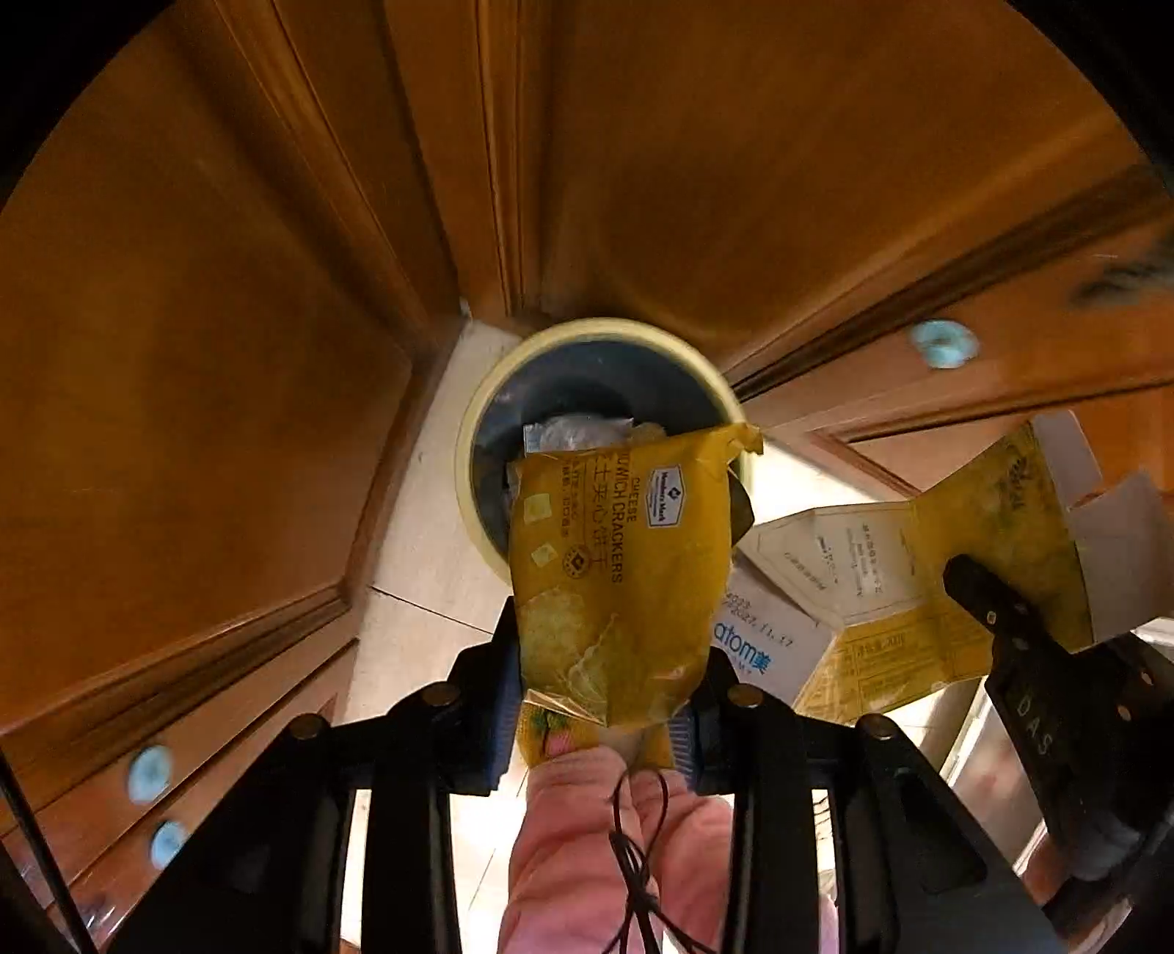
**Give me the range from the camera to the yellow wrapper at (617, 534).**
About 3.7 inches.

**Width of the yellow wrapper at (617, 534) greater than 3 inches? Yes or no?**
No.

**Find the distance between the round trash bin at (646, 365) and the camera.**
About 14.9 inches.

